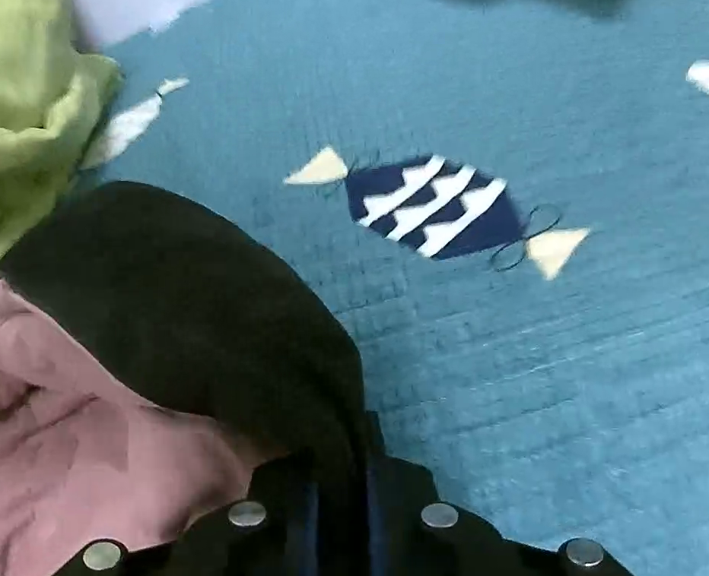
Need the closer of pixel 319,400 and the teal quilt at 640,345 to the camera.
Pixel 319,400 is in front.
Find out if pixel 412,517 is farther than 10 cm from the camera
nope
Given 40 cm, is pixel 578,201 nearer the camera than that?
yep
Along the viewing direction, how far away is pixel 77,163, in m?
Around 0.370 m.
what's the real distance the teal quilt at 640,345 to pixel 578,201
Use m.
roughly 0.082 m
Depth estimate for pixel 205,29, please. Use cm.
It's roughly 45.3 cm from the lens.
